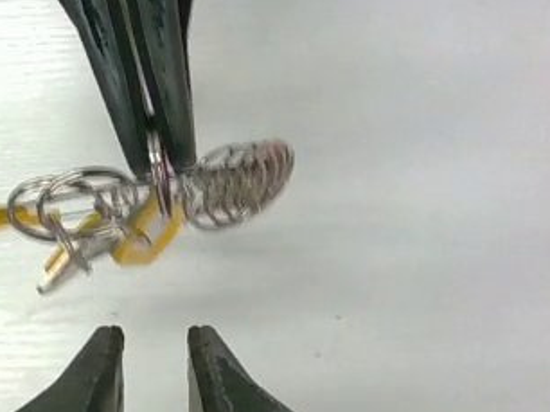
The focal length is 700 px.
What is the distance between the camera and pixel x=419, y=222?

35.1 cm

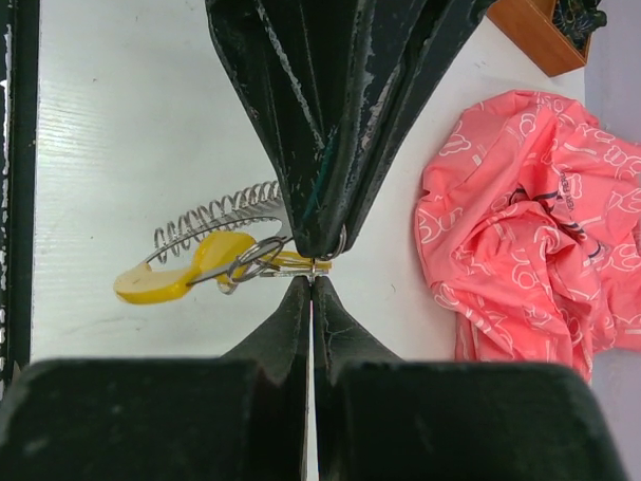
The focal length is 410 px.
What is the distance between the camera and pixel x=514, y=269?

43.6 cm

